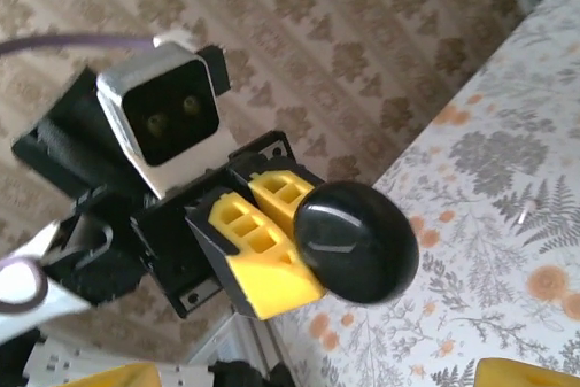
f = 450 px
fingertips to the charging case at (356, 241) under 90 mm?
yes

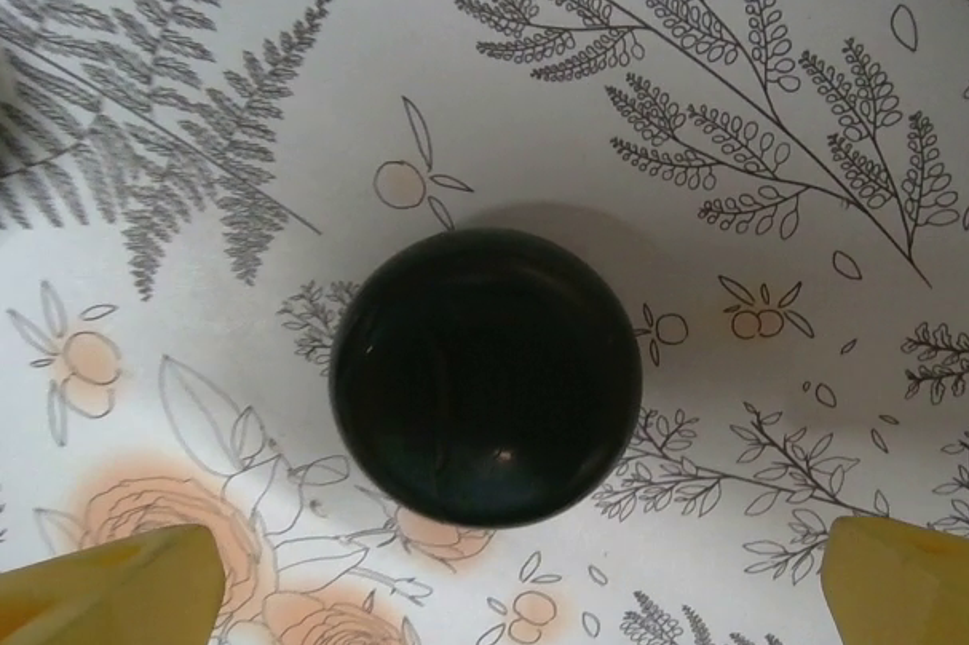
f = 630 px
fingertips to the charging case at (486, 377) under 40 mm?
yes

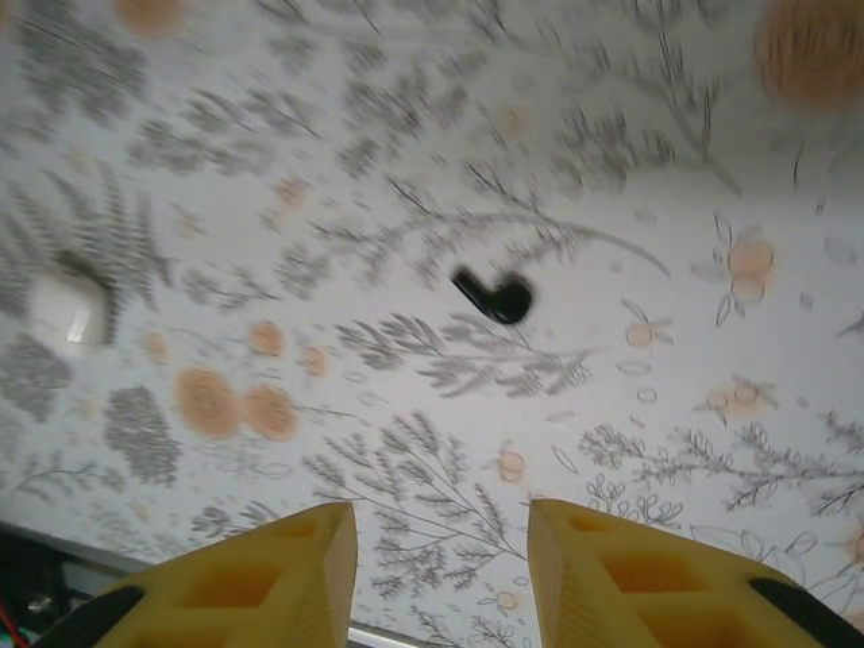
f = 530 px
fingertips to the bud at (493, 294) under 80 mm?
no

